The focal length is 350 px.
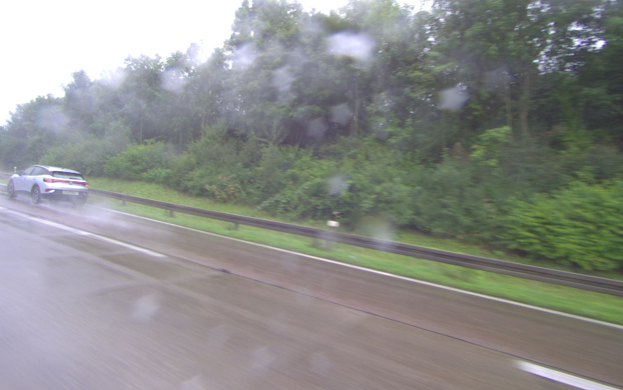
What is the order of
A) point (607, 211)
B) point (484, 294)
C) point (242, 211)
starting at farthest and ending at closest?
point (242, 211), point (607, 211), point (484, 294)

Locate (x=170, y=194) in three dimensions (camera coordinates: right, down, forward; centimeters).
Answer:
(-919, -4, 2248)

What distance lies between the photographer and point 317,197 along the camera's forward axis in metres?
17.1

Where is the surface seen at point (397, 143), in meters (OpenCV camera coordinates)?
(5.22, -3.03, 21.40)

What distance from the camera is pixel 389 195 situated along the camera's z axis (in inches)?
583

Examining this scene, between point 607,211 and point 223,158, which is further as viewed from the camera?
point 223,158

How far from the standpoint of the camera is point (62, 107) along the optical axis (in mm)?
37711

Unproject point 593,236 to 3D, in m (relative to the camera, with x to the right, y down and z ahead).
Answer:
(9.01, 1.28, 11.28)

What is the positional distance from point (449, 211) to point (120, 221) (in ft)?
38.9

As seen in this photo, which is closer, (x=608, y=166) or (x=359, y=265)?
(x=359, y=265)

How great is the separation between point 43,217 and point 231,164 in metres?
11.9

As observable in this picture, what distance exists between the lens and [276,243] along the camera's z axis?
11.3 m

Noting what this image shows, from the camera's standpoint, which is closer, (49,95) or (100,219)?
(100,219)

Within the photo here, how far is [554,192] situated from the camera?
13573mm

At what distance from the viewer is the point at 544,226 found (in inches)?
479

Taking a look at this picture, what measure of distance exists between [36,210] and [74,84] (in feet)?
106

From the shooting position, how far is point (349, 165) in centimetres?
1796

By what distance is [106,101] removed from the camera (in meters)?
37.0

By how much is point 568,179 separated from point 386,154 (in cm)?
767

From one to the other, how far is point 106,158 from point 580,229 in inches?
1216

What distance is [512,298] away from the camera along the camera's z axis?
25.6 feet

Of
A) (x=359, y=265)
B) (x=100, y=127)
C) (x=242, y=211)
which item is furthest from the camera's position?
(x=100, y=127)

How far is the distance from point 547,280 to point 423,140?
39.8 ft
